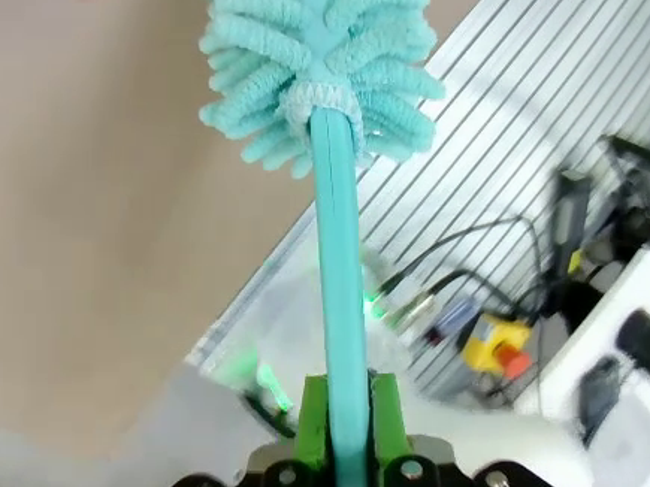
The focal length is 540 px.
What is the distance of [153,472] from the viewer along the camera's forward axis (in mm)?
1615

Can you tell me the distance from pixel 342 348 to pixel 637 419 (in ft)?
2.241

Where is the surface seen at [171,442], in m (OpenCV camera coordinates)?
(-0.485, 0.629, 1.587)

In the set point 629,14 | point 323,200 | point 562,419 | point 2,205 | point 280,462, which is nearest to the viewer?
point 280,462

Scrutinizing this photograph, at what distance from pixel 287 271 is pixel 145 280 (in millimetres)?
225

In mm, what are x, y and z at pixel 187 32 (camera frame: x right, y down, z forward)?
(-94, -145, 345)

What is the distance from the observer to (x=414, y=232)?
662 millimetres

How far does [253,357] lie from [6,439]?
1.232 m

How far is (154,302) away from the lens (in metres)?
0.423

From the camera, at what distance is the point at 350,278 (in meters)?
0.123

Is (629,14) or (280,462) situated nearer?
(280,462)

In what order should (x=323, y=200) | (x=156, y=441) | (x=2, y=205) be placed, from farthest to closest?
(x=156, y=441) > (x=2, y=205) > (x=323, y=200)

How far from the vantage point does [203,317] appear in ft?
1.463

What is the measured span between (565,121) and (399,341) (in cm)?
37.6

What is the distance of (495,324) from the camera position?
2.368 feet

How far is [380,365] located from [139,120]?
1.042 feet

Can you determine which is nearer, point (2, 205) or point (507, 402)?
point (2, 205)

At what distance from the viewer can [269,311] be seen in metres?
0.605

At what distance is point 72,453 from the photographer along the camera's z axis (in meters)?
0.453

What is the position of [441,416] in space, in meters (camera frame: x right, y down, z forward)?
(0.096, 0.142, 0.425)

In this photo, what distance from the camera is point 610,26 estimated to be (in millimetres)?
651

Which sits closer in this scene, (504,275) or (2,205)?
(2,205)
